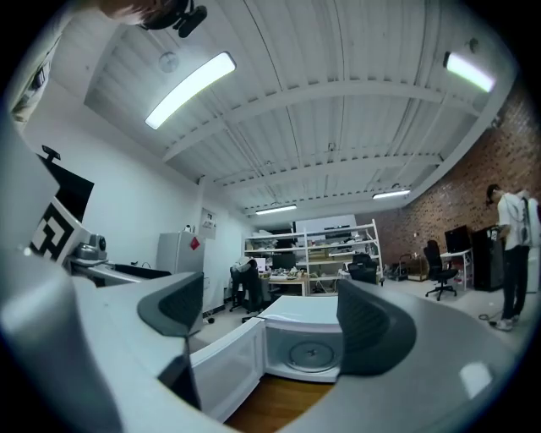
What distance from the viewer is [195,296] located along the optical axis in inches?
2.57

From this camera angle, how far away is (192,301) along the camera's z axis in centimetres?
6.2

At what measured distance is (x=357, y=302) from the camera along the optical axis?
0.168 feet
